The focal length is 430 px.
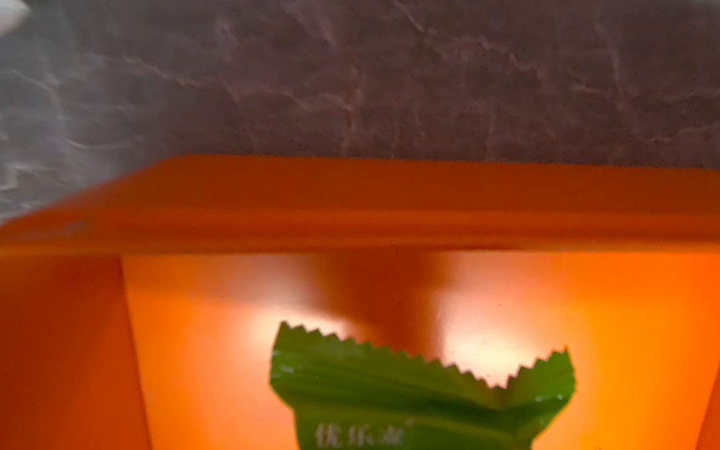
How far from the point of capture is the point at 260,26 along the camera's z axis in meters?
0.111

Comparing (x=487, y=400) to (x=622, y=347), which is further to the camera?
(x=622, y=347)

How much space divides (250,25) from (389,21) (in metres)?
0.034

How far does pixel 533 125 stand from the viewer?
0.114 meters

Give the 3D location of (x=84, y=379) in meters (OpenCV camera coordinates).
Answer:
(-0.063, 0.034, 0.109)

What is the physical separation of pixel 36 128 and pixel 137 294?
0.046 meters

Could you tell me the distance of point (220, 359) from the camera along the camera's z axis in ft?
0.442

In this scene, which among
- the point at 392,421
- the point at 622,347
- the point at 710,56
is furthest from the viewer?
the point at 622,347

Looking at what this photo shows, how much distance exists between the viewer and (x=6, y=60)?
11.6cm

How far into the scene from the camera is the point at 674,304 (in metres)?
0.125

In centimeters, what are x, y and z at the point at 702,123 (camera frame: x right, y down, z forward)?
(9.9, -2.7, 11.2)

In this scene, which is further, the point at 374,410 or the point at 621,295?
the point at 621,295

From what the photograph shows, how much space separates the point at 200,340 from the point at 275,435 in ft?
0.125

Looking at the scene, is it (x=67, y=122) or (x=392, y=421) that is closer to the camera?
(x=392, y=421)

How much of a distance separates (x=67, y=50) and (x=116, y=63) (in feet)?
0.036

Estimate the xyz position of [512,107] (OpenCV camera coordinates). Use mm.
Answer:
(42, -30, 113)

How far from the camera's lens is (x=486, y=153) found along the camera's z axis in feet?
0.383

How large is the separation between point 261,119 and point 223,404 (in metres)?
0.083

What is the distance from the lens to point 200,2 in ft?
0.361

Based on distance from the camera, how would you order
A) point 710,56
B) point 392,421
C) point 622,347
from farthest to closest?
1. point 622,347
2. point 710,56
3. point 392,421

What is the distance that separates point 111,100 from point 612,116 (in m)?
0.132

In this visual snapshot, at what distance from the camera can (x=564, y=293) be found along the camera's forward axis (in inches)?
4.93

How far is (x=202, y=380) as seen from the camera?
13.7 cm
